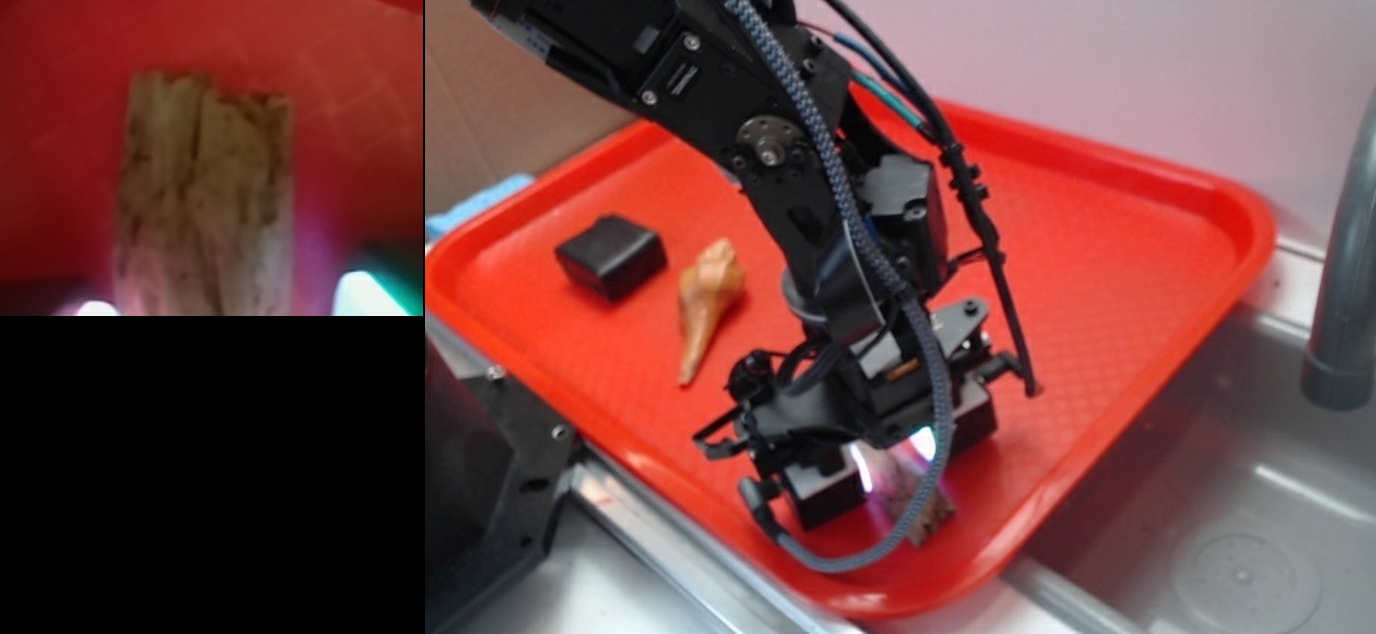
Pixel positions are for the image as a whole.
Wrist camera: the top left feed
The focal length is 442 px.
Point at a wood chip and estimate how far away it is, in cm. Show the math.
Position in the image: (206, 275)
Edges: (114, 268), (292, 264)
Size in the image = √((292 − 114)² + (268 − 264)²) = 178 px
Physical size ≈ 2.1 cm
Depth = focal length × physical size ÷ size in the image = 442 × 2.1 ÷ 178 = 5.2 cm
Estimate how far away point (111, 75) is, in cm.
6.1
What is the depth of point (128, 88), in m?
0.061
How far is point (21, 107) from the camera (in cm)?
6.0
